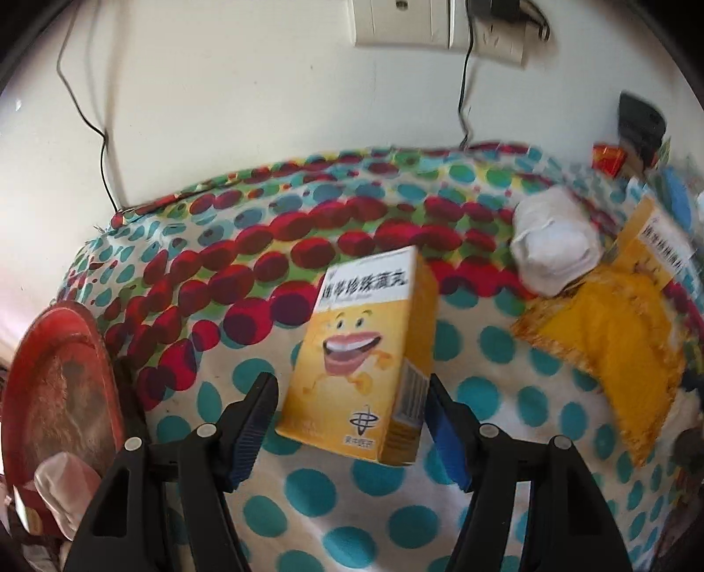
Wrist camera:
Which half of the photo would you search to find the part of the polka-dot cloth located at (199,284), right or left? Left
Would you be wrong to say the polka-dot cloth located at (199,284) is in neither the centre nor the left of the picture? Yes
